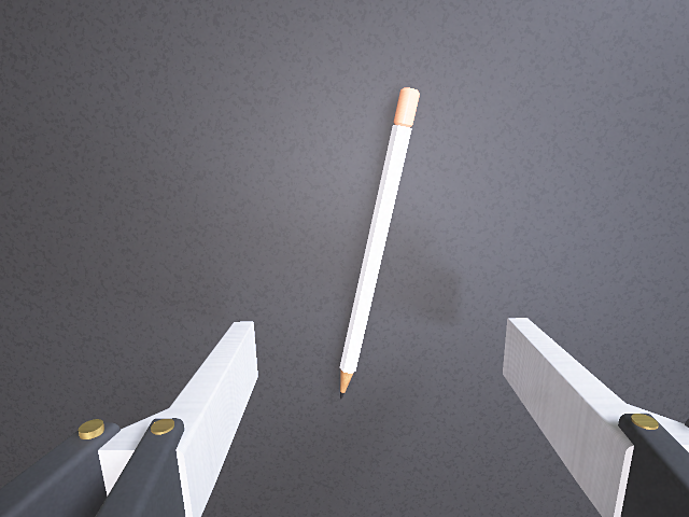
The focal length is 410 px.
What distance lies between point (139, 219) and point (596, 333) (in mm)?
201

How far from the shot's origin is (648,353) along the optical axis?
0.586ft

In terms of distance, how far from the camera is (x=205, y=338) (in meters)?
0.187

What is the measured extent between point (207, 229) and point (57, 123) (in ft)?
0.233

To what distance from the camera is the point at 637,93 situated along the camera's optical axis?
15.1cm

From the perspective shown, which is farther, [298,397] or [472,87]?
[298,397]

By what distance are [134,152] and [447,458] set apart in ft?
0.642

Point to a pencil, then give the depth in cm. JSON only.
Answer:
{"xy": [378, 232], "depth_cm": 16.3}

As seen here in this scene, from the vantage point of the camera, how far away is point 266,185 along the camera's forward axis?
0.167 meters

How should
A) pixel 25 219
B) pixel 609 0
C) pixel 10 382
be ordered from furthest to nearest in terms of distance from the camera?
pixel 10 382, pixel 25 219, pixel 609 0

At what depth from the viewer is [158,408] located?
0.198 m

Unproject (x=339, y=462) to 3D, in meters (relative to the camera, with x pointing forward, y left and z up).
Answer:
(0.202, 0.002, -0.100)

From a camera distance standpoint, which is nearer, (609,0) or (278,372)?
(609,0)

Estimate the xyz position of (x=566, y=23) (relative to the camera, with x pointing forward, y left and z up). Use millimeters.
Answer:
(146, -79, 84)

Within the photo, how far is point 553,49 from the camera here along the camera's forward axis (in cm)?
14.9

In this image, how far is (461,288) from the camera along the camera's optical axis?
17.5 cm

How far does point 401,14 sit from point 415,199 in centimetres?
6.7

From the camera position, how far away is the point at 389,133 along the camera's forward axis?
0.159 meters
